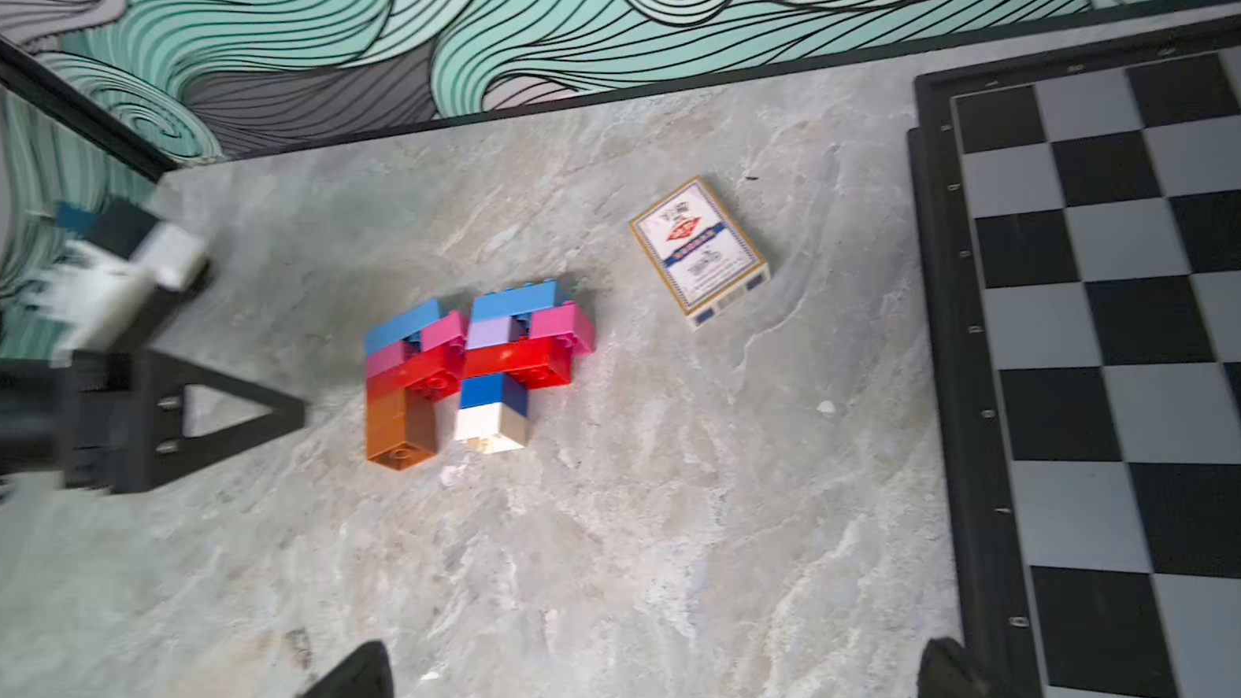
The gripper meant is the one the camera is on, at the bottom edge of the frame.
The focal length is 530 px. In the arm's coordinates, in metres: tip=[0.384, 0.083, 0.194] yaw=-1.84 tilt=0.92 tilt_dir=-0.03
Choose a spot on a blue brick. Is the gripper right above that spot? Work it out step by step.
Blue brick: pixel (409, 323)
Where the gripper would land: (767, 640)
Offset right in the image ≈ -0.236 m
Offset up in the image ≈ 0.189 m
Image right, in the arm's axes = (cos(yaw), sin(yaw)) = (cos(-1.84), sin(-1.84)) = (-0.266, -0.964)
Image up, in the arm's axes = (-sin(yaw), cos(yaw)) = (0.964, -0.266)
Move = offset right × image right + offset up × image up = -0.236 × (-0.266, -0.964) + 0.189 × (0.964, -0.266) = (0.245, 0.177) m
Target = tip + move = (0.384, 0.083) + (0.245, 0.177) = (0.629, 0.260) m
Length of the move = √(0.245² + 0.177²) = 0.302 m
Lined up (within 0.02 m)? 0.302 ≥ 0.02, so no
